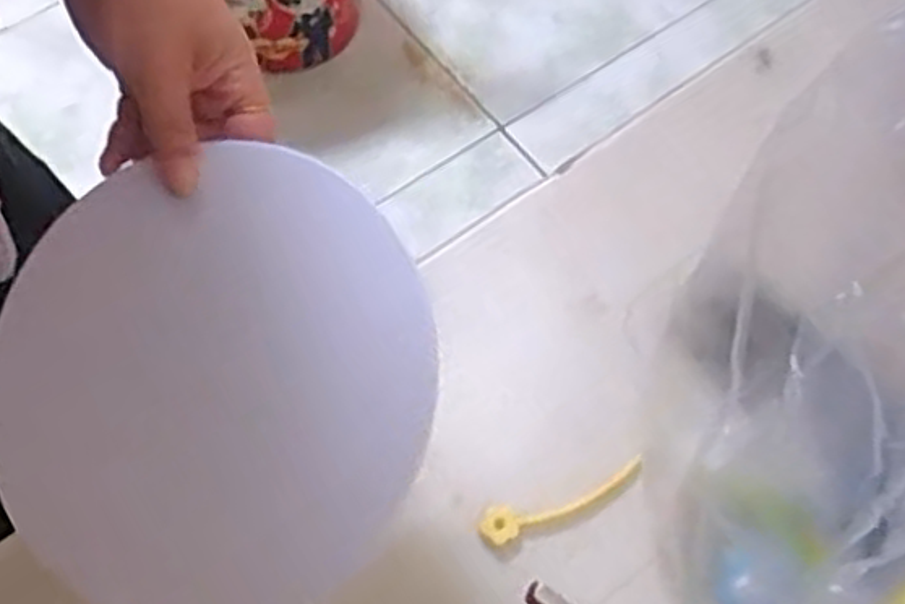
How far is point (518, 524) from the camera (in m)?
0.496
